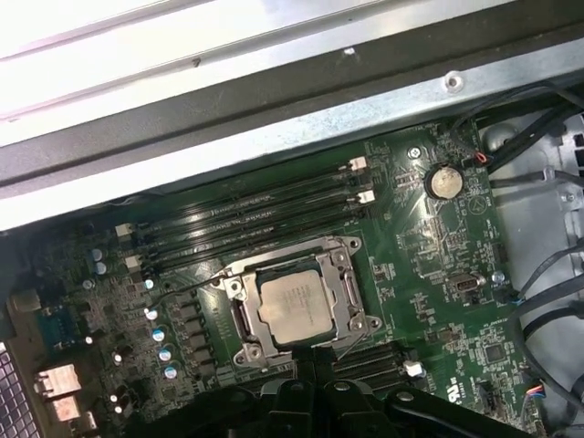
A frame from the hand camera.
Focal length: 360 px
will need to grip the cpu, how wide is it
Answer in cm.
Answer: Approximately 4.6cm
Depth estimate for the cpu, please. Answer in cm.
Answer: Approximately 23.5cm
